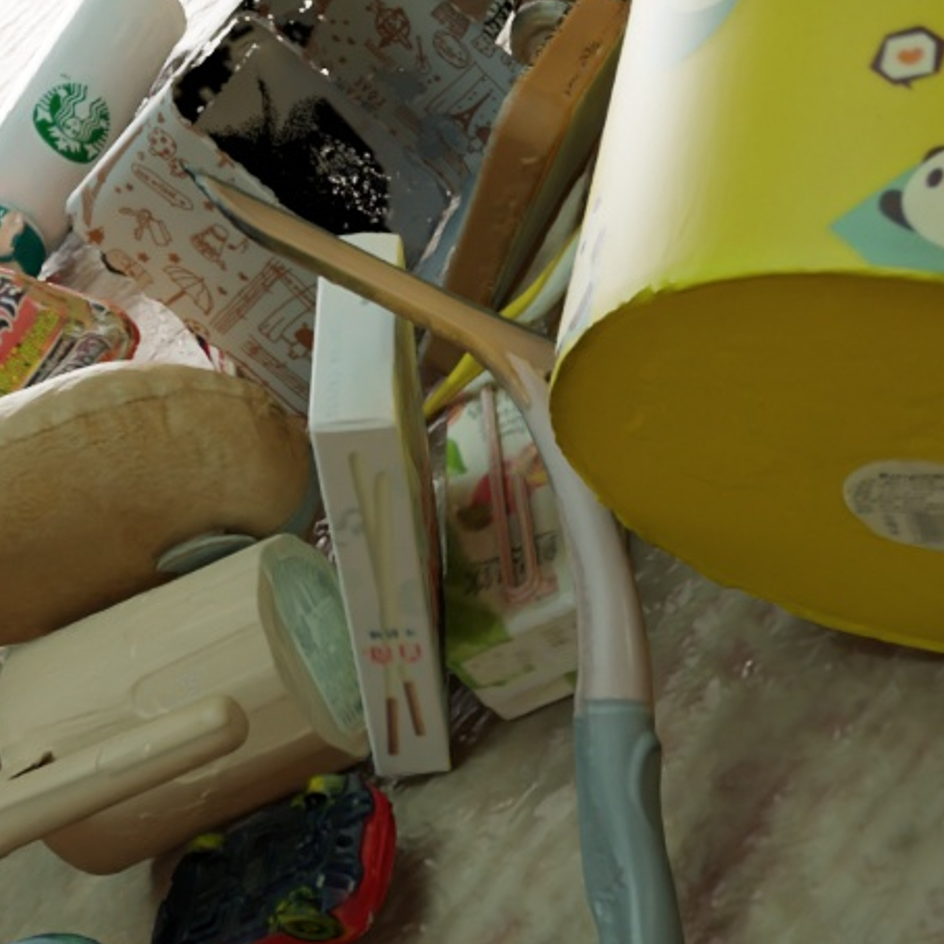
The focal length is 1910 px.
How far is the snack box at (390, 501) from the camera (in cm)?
58.9
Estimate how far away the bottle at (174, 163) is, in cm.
85.3
